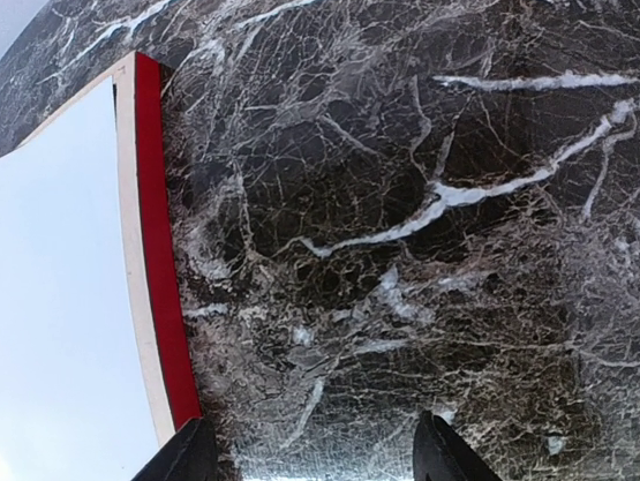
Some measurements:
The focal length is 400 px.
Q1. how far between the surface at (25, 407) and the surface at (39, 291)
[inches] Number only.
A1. 5.1

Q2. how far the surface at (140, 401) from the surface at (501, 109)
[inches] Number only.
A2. 8.6

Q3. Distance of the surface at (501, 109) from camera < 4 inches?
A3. no

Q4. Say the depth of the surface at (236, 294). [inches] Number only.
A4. 6.8

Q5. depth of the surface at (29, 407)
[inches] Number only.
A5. 9.9

